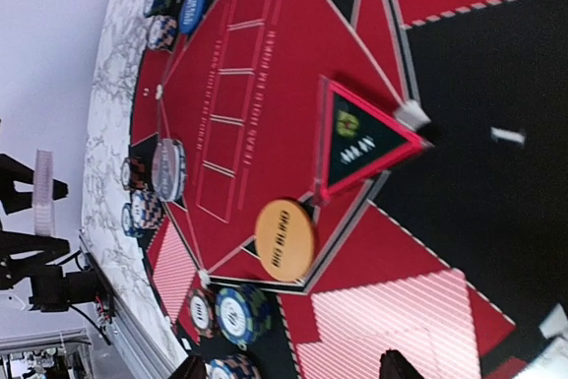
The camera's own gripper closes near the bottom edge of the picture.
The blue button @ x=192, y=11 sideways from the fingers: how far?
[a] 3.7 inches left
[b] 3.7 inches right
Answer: [a]
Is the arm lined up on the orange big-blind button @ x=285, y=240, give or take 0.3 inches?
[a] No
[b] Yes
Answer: [a]
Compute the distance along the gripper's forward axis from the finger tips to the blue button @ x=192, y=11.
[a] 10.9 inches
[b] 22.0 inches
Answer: [a]
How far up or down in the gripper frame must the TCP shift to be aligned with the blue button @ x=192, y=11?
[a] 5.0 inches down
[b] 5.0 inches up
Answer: [b]
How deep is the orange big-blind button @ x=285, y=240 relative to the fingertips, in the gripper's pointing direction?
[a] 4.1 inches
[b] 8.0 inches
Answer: [a]
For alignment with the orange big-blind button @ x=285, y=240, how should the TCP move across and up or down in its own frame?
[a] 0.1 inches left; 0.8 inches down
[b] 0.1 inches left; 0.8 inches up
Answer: [a]
